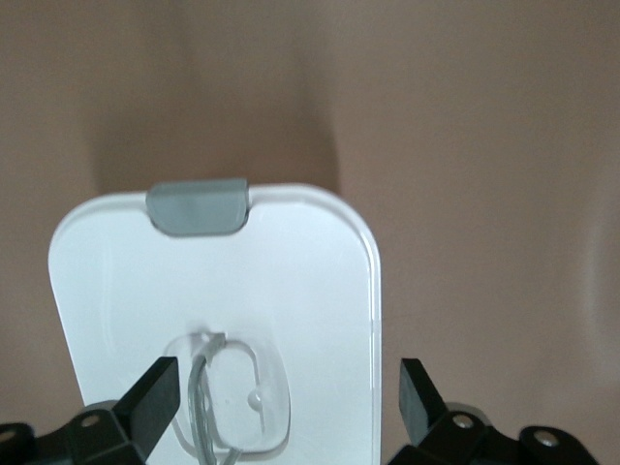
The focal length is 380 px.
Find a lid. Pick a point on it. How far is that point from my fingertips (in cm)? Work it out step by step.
Where the fingertips would meet: pixel (289, 378), depth: about 16.4 cm
Lid: pixel (255, 280), depth: about 25.9 cm
Forward = object depth - fingertip depth = 25.9 - 16.4 = 9.5 cm
Right of the fingertips: about -2.9 cm
Down from the fingertips: about -3.2 cm
Straight-line distance = sqrt(forward^2 + right^2 + down^2) = sqrt(9.5^2 + (-2.9)^2 + (-3.2)^2) = 10.4 cm
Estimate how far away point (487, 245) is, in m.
0.412
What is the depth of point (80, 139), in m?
0.386
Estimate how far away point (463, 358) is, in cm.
45.6
